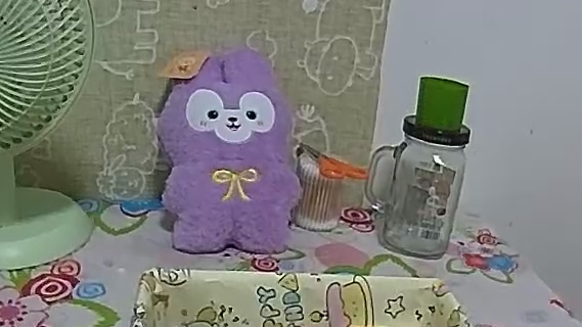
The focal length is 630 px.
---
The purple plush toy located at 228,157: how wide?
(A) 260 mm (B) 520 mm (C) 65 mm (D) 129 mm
D
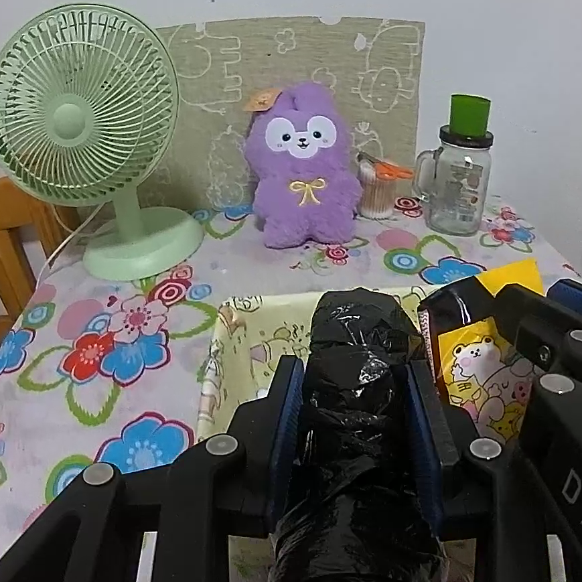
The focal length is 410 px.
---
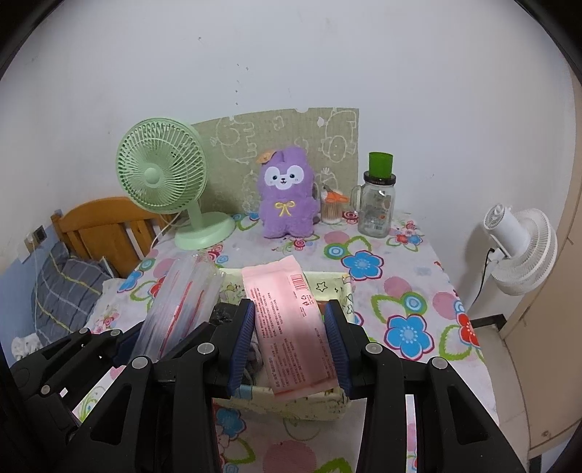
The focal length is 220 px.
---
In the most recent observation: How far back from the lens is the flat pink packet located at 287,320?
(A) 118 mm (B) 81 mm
A
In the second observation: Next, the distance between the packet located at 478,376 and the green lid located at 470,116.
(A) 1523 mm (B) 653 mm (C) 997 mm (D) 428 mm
D
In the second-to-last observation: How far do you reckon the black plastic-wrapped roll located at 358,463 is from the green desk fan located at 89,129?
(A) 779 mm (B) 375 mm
B
